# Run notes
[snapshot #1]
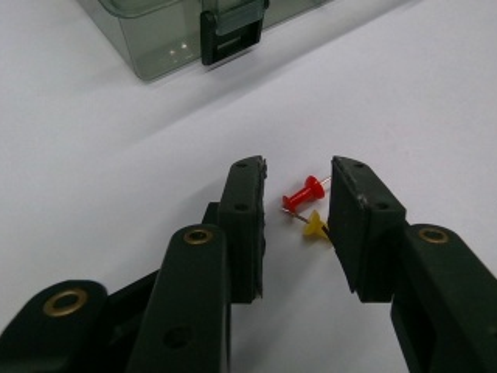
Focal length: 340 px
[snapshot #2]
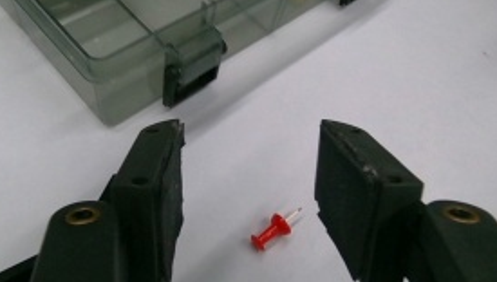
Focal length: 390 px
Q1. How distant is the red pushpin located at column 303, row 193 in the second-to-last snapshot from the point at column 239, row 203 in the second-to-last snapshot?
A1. 4.6 cm

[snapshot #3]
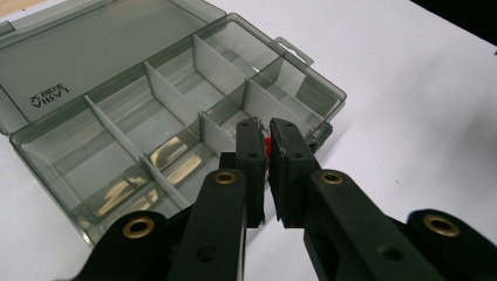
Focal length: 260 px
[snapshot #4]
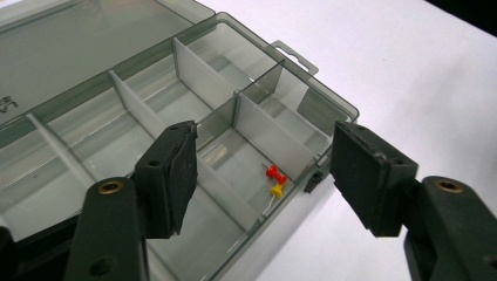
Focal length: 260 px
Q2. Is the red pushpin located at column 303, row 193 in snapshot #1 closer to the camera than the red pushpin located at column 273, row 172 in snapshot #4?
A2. Yes

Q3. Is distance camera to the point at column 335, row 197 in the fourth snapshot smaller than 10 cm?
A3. No

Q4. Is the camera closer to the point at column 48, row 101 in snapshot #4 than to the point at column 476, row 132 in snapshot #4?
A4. Yes

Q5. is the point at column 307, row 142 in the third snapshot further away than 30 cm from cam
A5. No

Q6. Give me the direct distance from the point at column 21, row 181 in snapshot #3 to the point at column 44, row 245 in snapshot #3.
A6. 5.1 cm

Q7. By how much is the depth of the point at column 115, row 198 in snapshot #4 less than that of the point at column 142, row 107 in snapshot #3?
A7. 15.2 cm

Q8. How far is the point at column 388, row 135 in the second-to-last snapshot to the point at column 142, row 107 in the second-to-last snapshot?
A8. 22.9 cm

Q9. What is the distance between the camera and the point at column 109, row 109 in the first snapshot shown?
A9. 12.8 cm

